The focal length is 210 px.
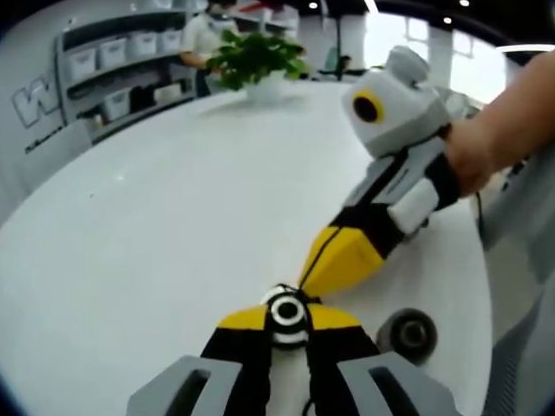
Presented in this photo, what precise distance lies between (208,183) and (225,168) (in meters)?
0.04

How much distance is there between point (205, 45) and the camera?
1.08 meters

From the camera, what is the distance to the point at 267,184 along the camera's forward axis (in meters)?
0.27

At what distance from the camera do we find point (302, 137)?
40.1 cm

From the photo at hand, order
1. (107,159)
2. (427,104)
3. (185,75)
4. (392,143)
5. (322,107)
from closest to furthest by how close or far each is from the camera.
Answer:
(427,104) < (392,143) < (107,159) < (322,107) < (185,75)

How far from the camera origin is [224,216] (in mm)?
226

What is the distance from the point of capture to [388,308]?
131mm

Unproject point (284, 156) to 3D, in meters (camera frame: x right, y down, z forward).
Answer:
(0.011, -0.082, 0.332)

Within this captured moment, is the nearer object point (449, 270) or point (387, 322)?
point (387, 322)

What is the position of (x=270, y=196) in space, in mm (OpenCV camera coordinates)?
(-8, -13, 249)

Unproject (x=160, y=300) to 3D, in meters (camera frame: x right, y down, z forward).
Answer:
(-0.097, 0.076, 0.145)

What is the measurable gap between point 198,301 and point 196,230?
0.08 meters

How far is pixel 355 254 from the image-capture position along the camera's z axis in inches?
4.17

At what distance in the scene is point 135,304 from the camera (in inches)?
5.52

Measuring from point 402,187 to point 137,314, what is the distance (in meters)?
0.21

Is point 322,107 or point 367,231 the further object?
point 322,107

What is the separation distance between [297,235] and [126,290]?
0.17 m

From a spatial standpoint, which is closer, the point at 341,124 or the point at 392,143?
the point at 392,143

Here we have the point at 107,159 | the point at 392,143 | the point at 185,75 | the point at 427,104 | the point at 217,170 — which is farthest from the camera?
the point at 185,75

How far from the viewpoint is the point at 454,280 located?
135mm

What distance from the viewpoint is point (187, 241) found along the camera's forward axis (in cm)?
19.8

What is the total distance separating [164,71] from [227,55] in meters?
2.10

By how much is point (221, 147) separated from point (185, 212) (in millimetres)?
192
